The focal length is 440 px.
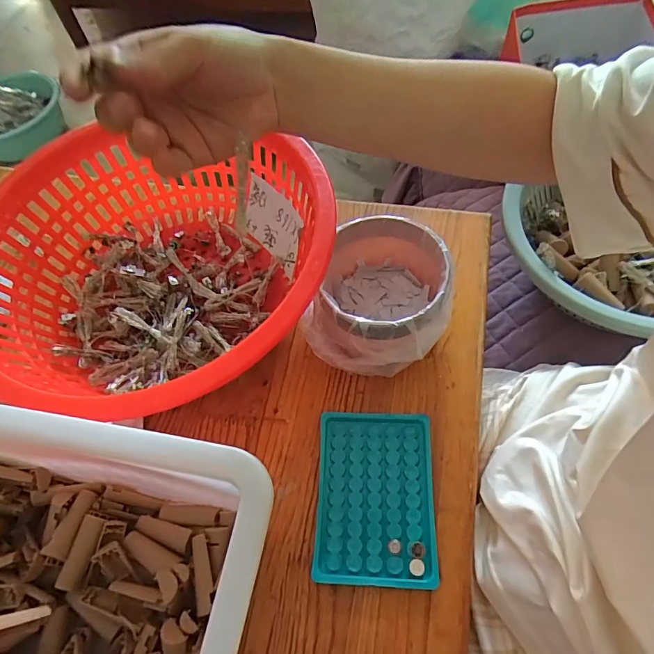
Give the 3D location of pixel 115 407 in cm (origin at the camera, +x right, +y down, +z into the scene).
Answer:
(-14.4, 5.4, 29.7)

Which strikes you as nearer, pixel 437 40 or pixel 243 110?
pixel 243 110

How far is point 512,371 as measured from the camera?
1.634 feet

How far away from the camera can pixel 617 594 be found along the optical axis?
0.829 feet

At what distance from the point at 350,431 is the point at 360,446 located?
0.053 ft

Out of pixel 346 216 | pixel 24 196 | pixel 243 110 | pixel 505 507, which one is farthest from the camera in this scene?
pixel 346 216

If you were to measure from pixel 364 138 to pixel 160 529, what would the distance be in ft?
1.07

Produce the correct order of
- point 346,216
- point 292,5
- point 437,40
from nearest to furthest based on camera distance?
point 346,216, point 437,40, point 292,5

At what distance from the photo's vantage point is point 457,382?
402 mm

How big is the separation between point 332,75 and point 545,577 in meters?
0.36

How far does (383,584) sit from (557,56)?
31.16 inches

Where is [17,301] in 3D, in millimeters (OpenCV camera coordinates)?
(-288, -24, 408)

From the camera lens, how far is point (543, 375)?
415mm

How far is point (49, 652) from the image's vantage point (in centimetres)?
31.1

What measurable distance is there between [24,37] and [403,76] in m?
2.54

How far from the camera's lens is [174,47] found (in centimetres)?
22.1

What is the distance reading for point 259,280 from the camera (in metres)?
0.45

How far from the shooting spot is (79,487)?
35.0cm

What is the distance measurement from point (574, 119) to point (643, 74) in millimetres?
37

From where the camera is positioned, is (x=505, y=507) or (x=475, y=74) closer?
(x=475, y=74)

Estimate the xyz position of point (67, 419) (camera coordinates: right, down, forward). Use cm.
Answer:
(-17.2, 6.1, 29.0)

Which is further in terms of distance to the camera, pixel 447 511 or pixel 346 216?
pixel 346 216

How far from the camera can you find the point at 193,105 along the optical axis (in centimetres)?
25.4
